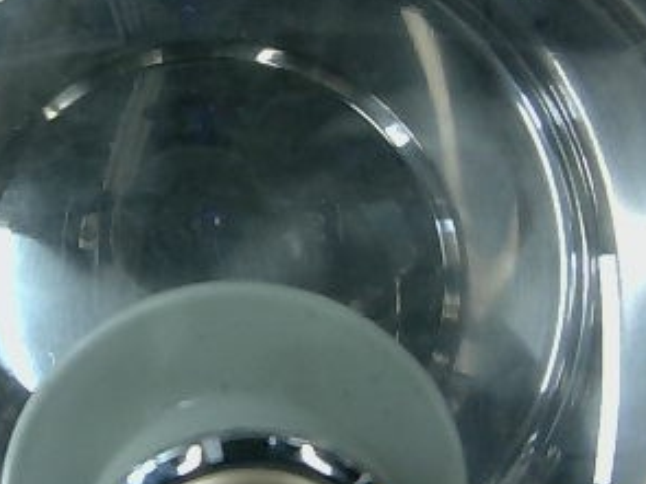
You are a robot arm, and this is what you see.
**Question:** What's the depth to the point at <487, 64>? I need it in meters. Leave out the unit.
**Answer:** 0.242

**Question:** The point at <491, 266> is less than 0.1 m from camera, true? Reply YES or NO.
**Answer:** NO

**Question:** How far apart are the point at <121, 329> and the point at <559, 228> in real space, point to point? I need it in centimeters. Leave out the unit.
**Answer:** 14.3

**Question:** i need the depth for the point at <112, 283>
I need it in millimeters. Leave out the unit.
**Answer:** 271

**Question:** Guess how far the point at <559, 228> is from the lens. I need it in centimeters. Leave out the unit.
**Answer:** 25.4

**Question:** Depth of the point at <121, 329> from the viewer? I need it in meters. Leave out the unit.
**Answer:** 0.140

